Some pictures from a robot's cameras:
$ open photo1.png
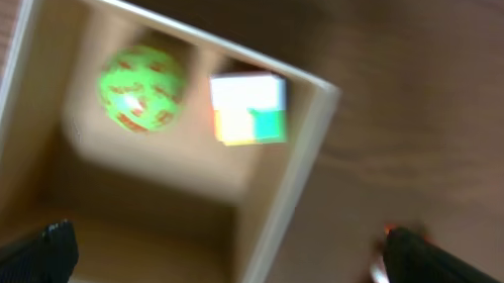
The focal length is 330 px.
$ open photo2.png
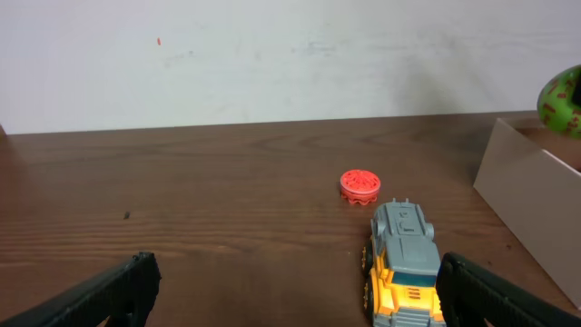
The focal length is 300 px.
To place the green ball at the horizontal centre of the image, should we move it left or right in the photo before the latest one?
Right.
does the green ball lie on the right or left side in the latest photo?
Right.
